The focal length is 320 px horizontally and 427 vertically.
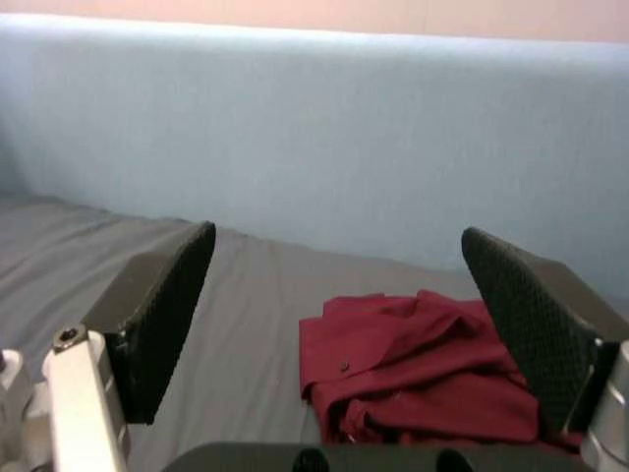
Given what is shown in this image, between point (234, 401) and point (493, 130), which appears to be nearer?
point (234, 401)

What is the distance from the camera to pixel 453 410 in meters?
0.332

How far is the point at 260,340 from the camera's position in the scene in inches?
18.64

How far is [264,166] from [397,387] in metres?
0.529

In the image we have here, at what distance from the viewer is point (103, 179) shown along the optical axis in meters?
0.867

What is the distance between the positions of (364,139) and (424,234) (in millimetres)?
215

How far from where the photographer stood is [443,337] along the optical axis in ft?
1.278

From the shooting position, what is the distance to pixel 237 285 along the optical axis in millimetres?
581

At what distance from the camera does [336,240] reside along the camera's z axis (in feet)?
2.566

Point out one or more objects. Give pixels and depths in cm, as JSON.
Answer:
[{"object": "round screw", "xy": [67, 338], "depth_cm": 7.6}]

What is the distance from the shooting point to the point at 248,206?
0.803m

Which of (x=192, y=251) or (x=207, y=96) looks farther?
(x=207, y=96)

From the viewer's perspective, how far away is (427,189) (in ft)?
2.327

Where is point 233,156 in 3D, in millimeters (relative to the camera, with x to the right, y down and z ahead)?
(-191, -146, 777)

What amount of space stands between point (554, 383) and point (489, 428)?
286mm

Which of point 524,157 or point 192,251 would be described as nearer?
point 192,251

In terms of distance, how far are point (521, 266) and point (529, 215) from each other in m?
0.710

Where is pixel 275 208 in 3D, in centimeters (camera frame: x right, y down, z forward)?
(-9.0, -5.2, 79.1)
